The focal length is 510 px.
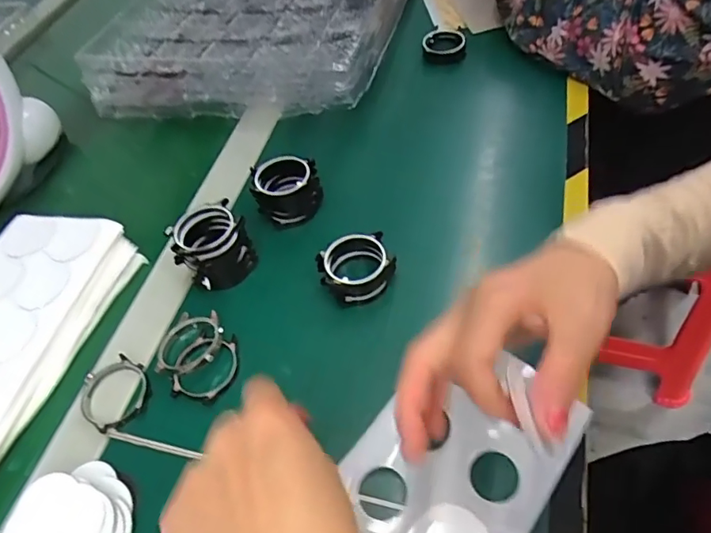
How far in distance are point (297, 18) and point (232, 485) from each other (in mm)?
531

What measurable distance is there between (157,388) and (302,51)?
34.9cm

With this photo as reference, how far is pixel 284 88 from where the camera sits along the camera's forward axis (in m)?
0.490

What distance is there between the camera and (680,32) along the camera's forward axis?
419 mm

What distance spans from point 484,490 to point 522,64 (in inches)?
17.07

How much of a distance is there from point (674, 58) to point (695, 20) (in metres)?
0.032

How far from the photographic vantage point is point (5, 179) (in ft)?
1.684

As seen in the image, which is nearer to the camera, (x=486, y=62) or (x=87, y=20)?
(x=486, y=62)

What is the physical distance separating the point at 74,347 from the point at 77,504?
13.4 cm

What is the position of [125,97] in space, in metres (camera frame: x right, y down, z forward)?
(-0.249, -0.183, 0.556)

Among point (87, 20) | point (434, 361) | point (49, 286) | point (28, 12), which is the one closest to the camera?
point (434, 361)

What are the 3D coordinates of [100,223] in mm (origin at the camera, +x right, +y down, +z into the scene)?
(-217, -37, 439)

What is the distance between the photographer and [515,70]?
540 millimetres

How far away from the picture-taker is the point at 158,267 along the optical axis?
0.412 m

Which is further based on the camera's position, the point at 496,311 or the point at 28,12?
the point at 28,12

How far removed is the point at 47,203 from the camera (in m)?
0.581

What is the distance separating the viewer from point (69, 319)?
404 millimetres

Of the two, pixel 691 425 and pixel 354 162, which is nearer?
pixel 354 162

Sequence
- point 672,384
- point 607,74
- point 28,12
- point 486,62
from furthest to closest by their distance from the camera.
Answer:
point 672,384
point 28,12
point 486,62
point 607,74

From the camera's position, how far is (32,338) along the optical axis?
0.387 meters

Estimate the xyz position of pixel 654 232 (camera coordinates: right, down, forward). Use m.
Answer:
(0.160, -0.018, 0.275)

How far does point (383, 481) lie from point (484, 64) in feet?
1.457

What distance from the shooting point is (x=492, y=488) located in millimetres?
295
